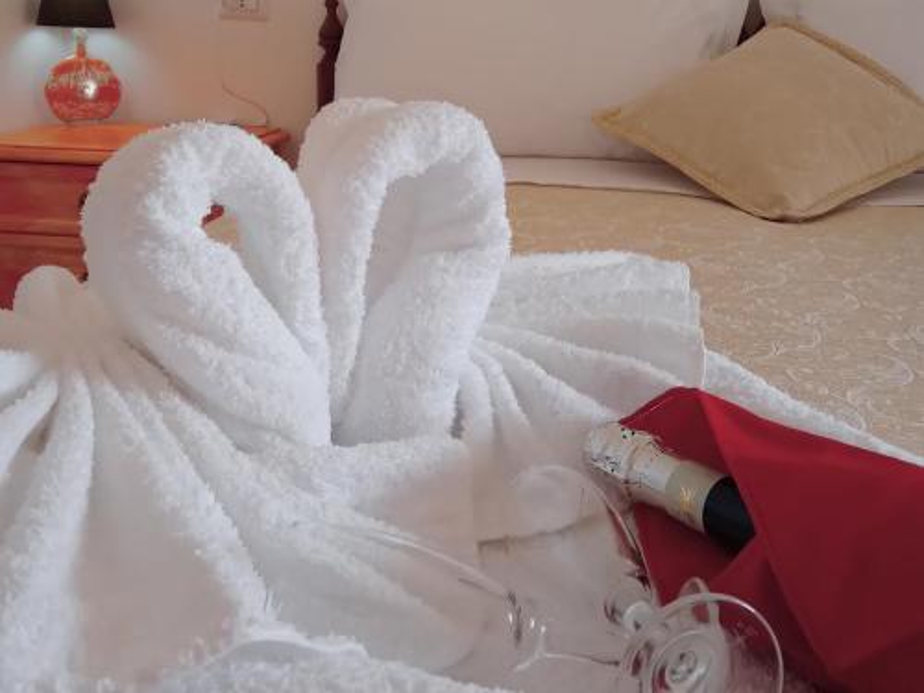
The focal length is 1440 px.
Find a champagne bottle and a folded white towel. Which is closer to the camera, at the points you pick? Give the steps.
Champagne bottle: at (671, 483), depth ≈ 94.8 cm
Folded white towel: at (403, 255), depth ≈ 108.2 cm
Depths: 94.8 < 108.2
Closer to the camera: champagne bottle
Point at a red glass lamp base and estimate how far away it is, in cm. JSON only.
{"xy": [82, 87], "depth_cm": 292.8}
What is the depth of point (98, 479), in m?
0.89
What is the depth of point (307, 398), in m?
0.96
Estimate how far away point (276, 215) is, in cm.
98.0
